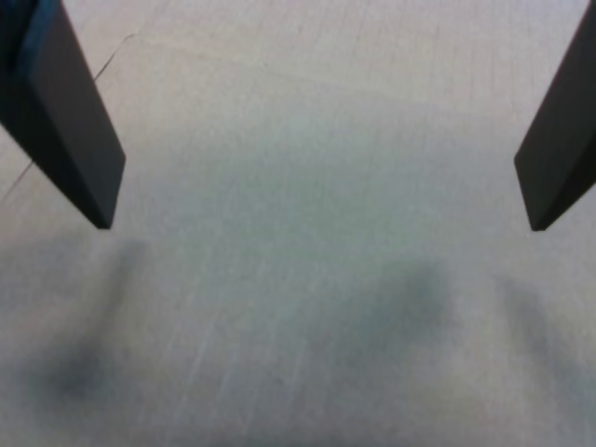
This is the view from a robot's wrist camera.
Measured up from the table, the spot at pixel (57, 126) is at 2 inches.
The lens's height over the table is 4 inches.
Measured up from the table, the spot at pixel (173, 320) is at 0 inches.
